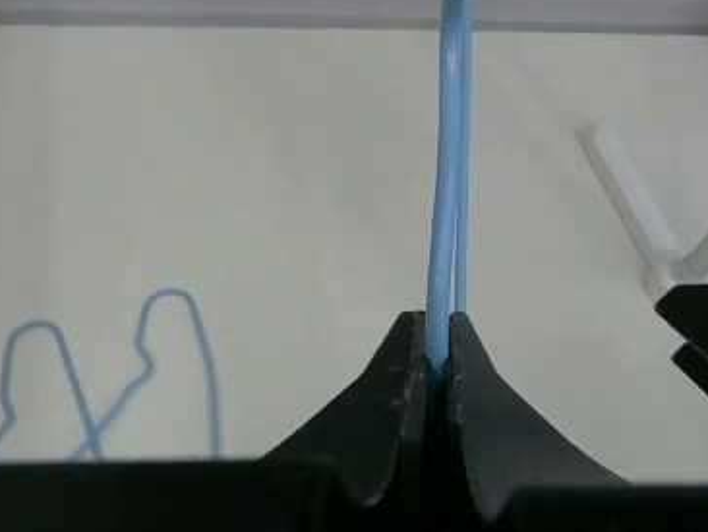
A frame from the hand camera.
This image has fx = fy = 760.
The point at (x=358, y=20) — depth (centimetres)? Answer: 80.7 centimeters
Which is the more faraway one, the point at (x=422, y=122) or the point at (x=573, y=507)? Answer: The point at (x=422, y=122)
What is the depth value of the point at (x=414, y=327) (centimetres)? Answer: 13.4 centimeters
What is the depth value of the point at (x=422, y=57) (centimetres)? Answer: 78.7 centimeters
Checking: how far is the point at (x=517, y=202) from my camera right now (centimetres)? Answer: 70.5 centimeters
